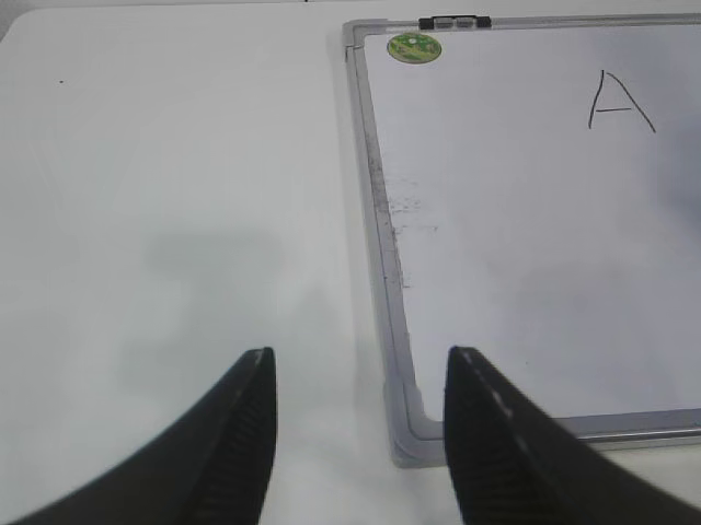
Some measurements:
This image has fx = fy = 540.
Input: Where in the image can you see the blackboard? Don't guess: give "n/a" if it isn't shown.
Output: (377, 197)
